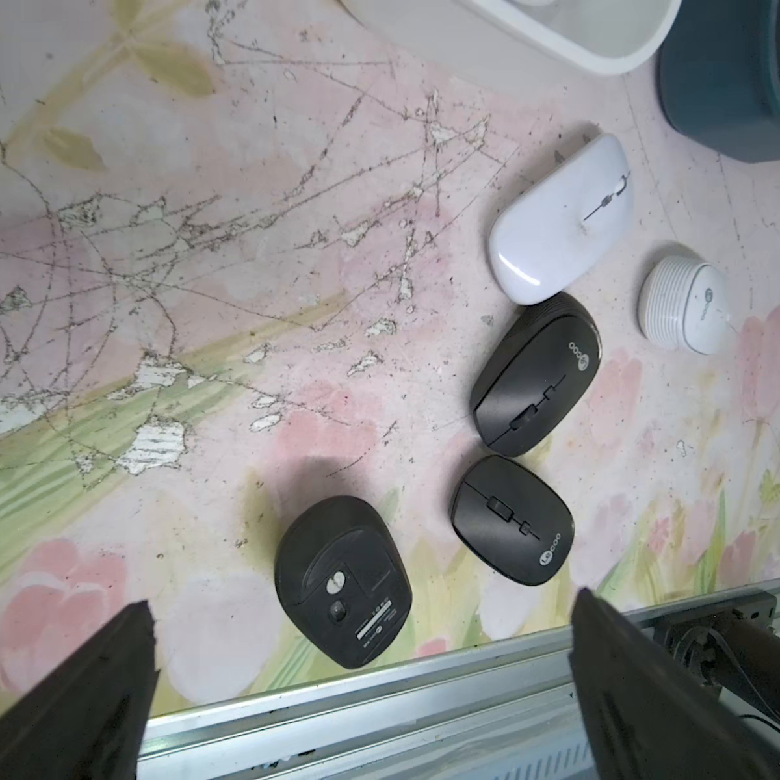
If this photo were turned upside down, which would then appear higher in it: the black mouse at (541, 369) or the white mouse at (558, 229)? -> The black mouse.
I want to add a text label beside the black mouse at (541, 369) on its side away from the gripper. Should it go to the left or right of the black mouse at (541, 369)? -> Right.
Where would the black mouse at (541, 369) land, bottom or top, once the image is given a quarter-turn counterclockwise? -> Top.
